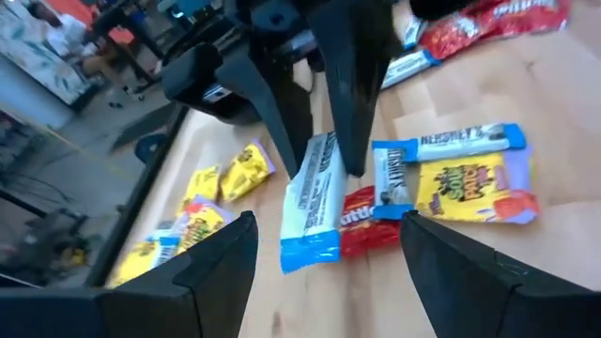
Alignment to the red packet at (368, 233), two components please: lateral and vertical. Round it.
Right by 4 cm and down by 8 cm.
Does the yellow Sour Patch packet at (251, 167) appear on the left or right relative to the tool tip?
Left.
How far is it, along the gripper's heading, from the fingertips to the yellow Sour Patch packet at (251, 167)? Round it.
27 cm.
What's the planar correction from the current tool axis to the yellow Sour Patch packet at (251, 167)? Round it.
Left by 8 cm and down by 7 cm.
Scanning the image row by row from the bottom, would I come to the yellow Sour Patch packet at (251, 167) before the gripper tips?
No.
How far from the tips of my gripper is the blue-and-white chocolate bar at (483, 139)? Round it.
21 cm.
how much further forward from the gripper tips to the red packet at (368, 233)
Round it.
12 cm.
